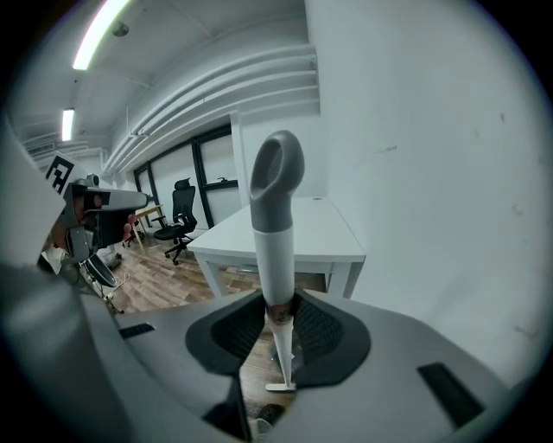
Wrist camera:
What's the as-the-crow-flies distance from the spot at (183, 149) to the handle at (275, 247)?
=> approx. 287 cm
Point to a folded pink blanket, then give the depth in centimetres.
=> not in this picture
